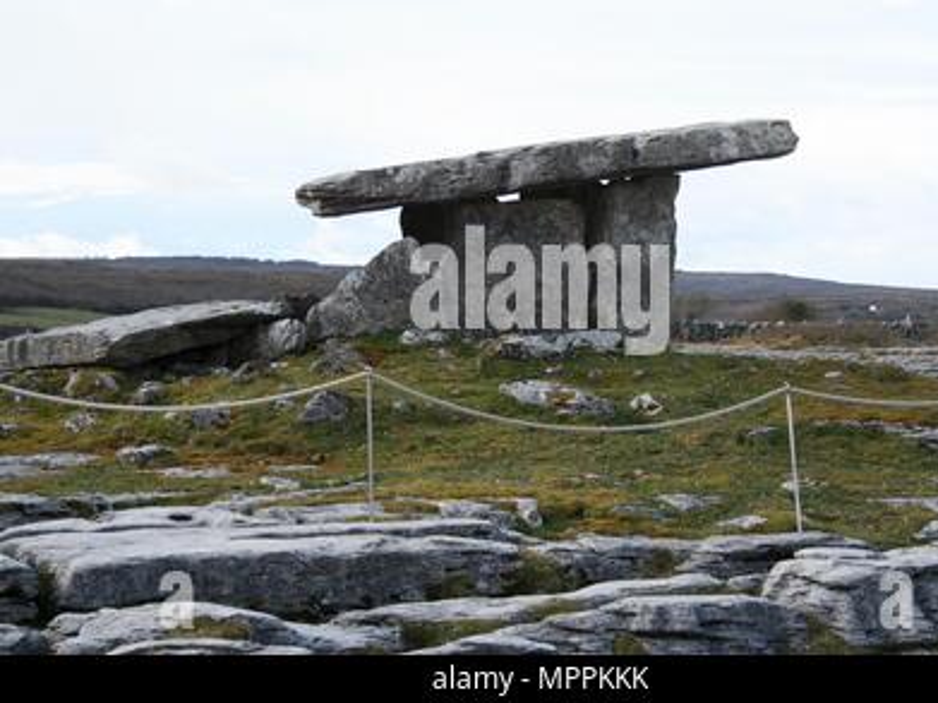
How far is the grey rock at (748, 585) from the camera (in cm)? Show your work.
Opposite edges: (725, 584), (763, 584)
Actual span: about 34.8 cm
Apparent span = 763 - 725 = 38 px
Focal length: about 1780 px
Depth = focal length * actual span / apparent span = 1780 * 34.8 / 38 = 1630.1 cm
